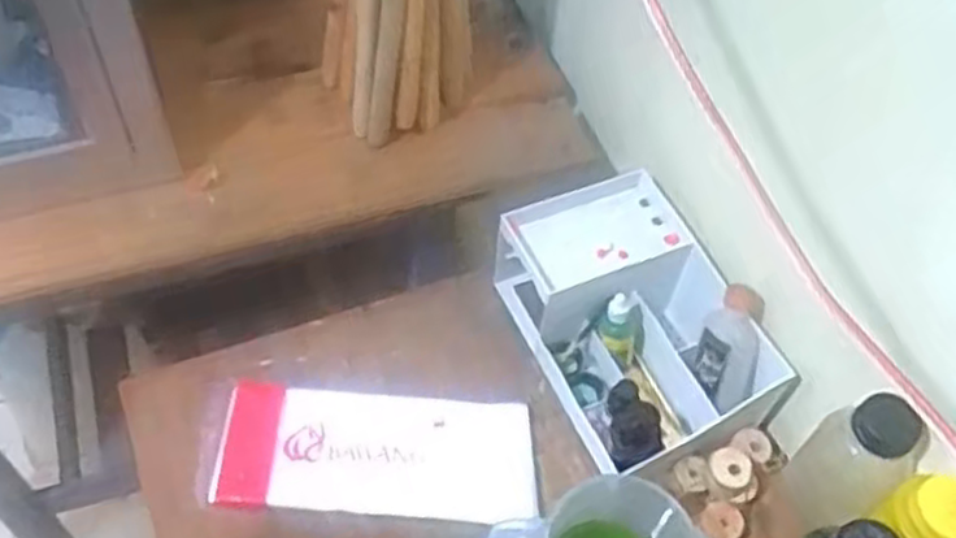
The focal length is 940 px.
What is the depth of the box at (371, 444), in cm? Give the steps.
Opposite edges: (219, 442), (534, 463)
Physical size ~ 25.4 cm
Size in the image = sqrt((534 - 219)**2 + (463 - 442)**2) = 316 px
Distance from the camera = focal length * physical size / size in the image = 940 * 25.4 / 316 = 75.6 cm
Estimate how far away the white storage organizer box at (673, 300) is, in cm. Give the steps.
Opposite edges: (562, 194), (710, 450)
Physical size ~ 25.4 cm
Size in the image = sqrt((710 - 562)**2 + (450 - 194)**2) = 296 px
Distance from the camera = focal length * physical size / size in the image = 940 * 25.4 / 296 = 80.7 cm
